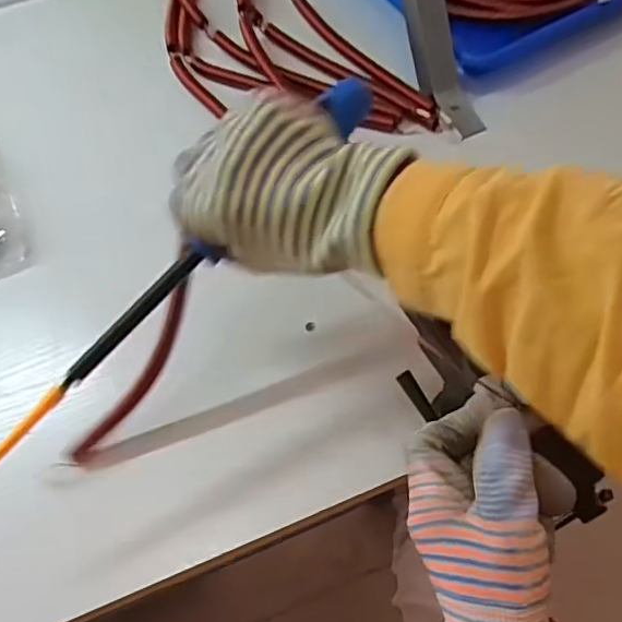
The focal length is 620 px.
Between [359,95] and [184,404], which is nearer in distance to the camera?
[359,95]

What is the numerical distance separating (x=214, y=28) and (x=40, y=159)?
193mm

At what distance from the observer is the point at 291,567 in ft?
3.587

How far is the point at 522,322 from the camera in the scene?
0.267 metres

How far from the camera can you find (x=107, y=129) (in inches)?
24.11

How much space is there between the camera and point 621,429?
0.810 feet

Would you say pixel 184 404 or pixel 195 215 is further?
pixel 184 404

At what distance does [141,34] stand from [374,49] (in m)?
0.229

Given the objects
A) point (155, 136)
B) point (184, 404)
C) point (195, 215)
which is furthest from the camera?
point (155, 136)

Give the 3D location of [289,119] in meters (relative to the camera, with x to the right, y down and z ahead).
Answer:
(-0.011, -0.092, 0.354)

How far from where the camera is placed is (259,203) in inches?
13.45

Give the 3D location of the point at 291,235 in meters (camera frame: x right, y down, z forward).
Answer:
(-0.010, -0.034, 0.346)

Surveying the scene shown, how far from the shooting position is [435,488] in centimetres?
27.1

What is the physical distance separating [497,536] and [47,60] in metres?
0.588

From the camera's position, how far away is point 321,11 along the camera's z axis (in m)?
0.642

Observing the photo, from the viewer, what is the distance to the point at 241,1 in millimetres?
636

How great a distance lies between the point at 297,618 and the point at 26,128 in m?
0.927

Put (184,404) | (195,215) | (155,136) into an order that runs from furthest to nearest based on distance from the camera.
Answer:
1. (155,136)
2. (184,404)
3. (195,215)

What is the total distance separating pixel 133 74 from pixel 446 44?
0.937 feet

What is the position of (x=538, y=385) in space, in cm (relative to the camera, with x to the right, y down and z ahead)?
(10.0, 3.5, 27.0)

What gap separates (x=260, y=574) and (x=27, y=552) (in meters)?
0.639

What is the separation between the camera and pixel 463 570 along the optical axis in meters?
0.251
